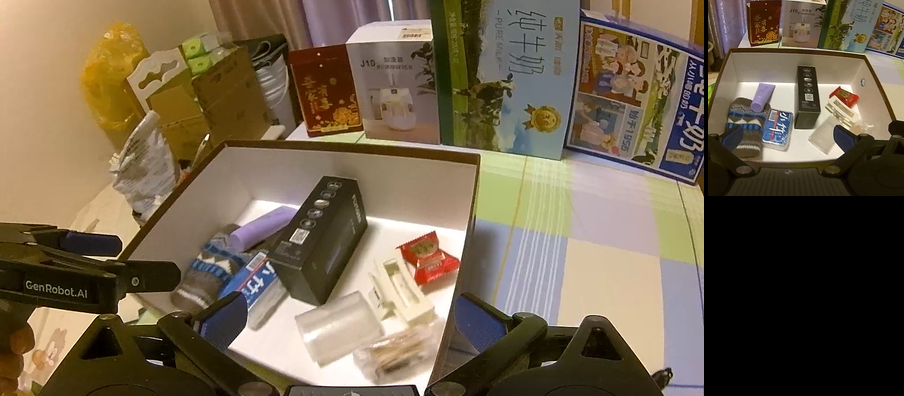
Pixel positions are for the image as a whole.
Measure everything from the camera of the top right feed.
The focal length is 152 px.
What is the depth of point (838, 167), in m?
0.06
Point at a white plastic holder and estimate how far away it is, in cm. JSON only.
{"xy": [841, 111], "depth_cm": 35.0}
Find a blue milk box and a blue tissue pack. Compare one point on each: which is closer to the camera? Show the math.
Blue milk box: pixel (897, 30), depth ≈ 48.5 cm
Blue tissue pack: pixel (777, 127), depth ≈ 30.6 cm
Depths: 30.6 < 48.5
Answer: blue tissue pack
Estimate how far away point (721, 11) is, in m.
1.24
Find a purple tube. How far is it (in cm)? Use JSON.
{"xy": [763, 97], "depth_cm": 34.3}
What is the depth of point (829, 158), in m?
0.30
